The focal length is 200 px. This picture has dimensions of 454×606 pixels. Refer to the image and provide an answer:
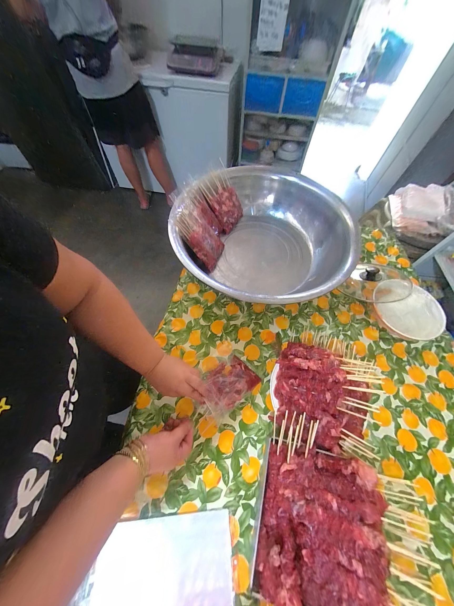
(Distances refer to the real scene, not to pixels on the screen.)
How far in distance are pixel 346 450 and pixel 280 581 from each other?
0.26 m

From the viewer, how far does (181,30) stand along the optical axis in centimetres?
122.0

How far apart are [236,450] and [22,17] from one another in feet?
7.78

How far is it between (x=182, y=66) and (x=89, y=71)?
0.53m

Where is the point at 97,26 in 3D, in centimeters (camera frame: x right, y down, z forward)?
(-66.7, -142.4, 103.5)

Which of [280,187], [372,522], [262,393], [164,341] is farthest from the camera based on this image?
[280,187]

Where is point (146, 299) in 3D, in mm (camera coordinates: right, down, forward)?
(-585, -26, 1450)

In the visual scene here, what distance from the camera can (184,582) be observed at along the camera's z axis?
0.38m

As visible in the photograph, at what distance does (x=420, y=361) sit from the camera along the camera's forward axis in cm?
59.9

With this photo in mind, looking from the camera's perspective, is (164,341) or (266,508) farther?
(164,341)

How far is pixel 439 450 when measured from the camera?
0.49 metres

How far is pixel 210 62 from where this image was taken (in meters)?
1.12

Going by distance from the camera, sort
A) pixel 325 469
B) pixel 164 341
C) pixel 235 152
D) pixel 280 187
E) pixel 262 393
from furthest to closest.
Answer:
pixel 235 152, pixel 280 187, pixel 164 341, pixel 262 393, pixel 325 469

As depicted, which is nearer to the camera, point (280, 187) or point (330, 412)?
point (330, 412)

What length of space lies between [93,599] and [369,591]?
47.7 cm

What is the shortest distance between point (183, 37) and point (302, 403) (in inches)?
84.82

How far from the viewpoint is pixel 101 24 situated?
1020 millimetres

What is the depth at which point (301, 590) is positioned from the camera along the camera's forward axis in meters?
0.35

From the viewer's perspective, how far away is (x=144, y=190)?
1906mm

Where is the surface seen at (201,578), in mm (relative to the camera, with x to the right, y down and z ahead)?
(-49, 522, 380)

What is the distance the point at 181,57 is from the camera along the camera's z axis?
1.19m

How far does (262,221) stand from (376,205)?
870 millimetres
